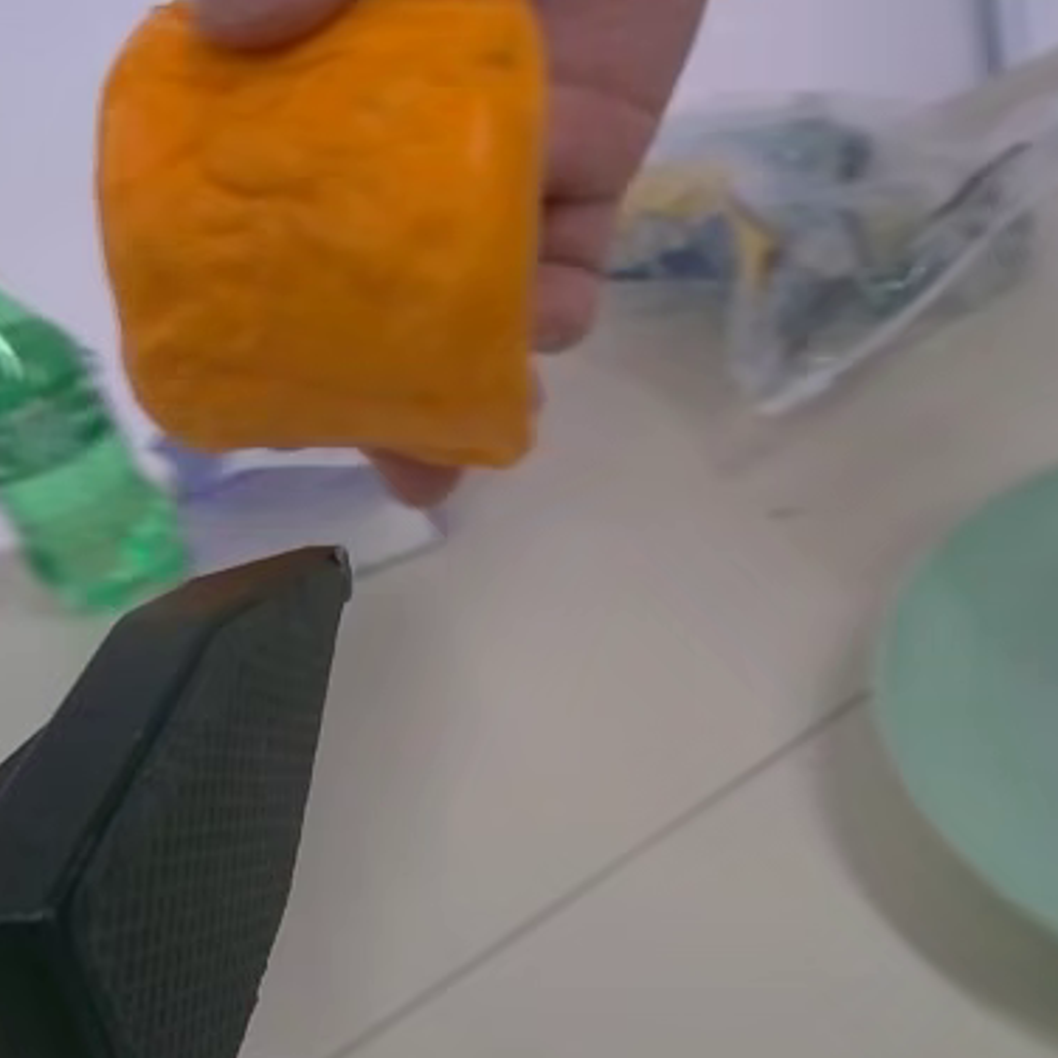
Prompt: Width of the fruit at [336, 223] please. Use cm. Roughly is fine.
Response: 5cm

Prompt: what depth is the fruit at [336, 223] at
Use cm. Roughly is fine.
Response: 12cm

